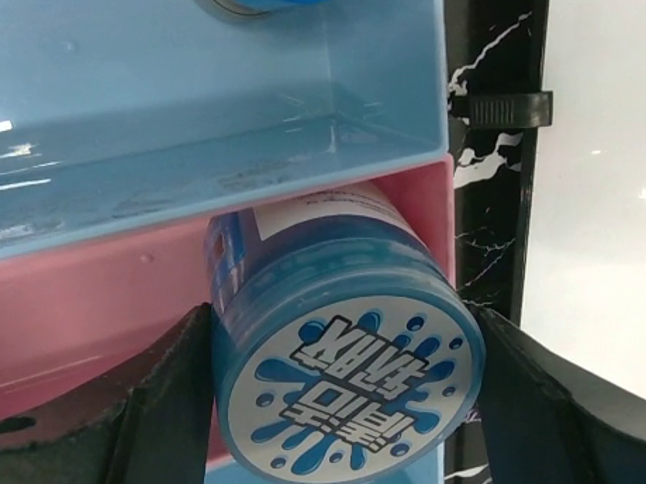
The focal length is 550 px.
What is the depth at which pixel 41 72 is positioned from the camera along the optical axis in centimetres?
16.6

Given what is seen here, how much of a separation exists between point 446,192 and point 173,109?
93 millimetres

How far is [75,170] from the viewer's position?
0.172 meters

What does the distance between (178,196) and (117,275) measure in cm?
7.7

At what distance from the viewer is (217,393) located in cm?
11.8

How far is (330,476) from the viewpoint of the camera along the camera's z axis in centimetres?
13.9

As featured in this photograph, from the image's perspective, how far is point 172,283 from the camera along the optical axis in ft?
0.677

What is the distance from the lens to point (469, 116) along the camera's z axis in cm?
21.1

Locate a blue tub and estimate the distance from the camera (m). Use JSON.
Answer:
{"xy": [349, 389], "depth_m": 0.124}

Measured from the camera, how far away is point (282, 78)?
0.191 m

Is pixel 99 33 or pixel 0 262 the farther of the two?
pixel 99 33

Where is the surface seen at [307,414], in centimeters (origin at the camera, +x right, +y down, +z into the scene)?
(-0.3, 3.9, 12.5)

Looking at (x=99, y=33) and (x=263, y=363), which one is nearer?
(x=263, y=363)

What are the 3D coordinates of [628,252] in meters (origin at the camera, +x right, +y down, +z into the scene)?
(0.125, 0.004, 0.218)

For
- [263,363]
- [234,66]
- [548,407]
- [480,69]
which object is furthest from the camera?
[480,69]

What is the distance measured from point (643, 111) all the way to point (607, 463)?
0.560 ft

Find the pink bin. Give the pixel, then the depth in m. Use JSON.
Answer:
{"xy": [44, 327], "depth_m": 0.195}

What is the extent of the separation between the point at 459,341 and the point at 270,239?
0.049 meters

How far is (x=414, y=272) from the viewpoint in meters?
0.118
